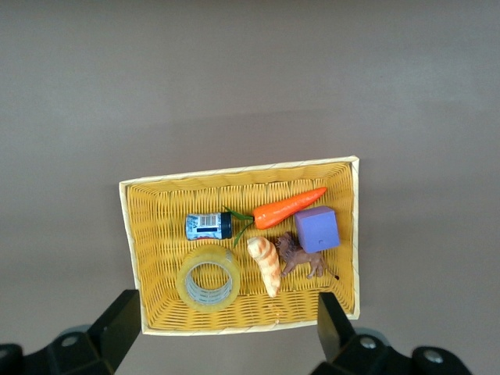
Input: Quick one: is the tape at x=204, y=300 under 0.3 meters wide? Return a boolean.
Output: true
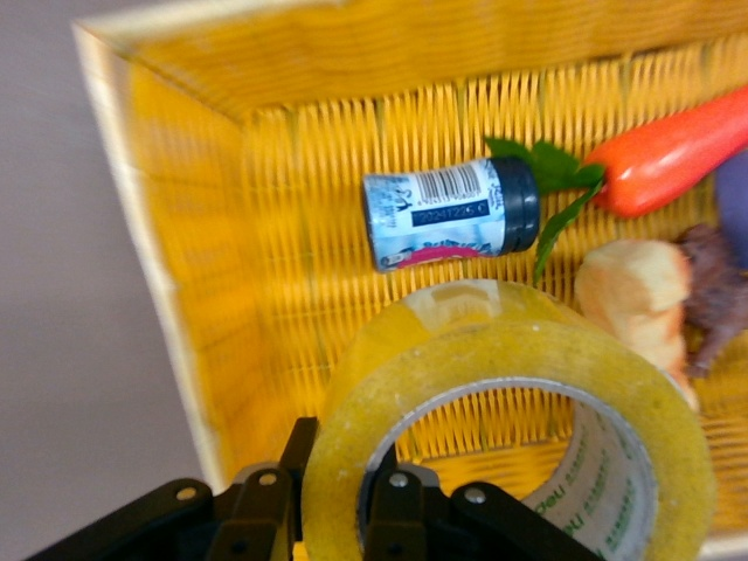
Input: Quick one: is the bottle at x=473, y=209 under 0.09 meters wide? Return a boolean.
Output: true
